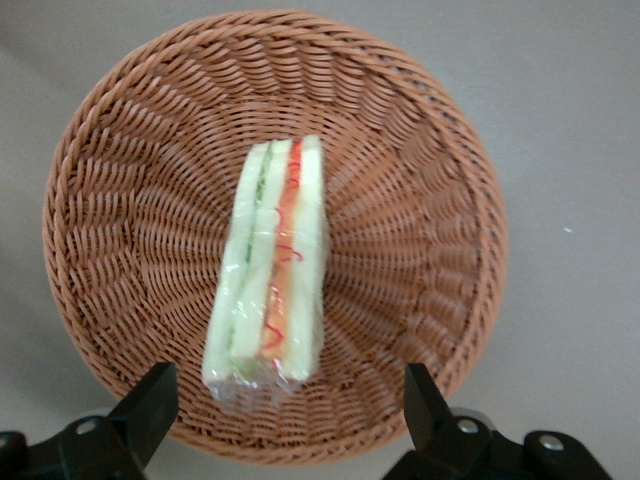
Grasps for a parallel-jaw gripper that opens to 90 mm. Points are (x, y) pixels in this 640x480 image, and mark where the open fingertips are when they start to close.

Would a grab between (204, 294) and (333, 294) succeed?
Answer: Yes

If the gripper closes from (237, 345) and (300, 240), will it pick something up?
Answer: No

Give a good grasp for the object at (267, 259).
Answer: [[198, 292], [339, 296]]

